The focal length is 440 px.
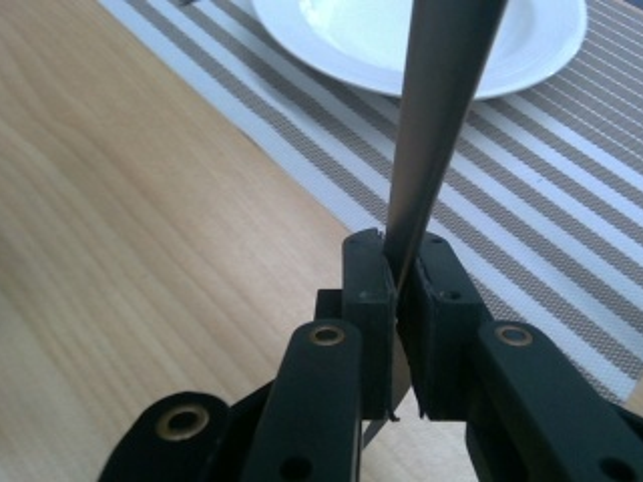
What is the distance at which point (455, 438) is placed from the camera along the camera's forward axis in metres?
0.174

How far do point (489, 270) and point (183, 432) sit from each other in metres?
0.184

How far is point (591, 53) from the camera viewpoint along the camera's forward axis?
0.292 metres

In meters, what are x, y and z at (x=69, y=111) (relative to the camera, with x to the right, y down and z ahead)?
(-0.146, -0.076, 0.264)

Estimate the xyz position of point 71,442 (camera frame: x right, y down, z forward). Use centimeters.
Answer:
(-9.7, 7.9, 17.7)

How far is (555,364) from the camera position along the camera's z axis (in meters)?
0.061

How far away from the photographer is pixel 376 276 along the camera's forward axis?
0.084 m

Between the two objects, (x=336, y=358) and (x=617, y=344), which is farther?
(x=617, y=344)

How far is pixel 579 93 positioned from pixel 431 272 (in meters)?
0.258

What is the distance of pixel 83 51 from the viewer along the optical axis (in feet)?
0.952

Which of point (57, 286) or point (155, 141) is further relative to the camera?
point (155, 141)

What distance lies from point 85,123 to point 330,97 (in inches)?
5.61

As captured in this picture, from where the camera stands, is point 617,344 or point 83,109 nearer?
point 617,344

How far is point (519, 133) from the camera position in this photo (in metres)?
0.254

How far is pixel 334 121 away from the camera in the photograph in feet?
0.847

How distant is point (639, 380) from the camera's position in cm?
18.3

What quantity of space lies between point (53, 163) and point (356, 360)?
241 millimetres
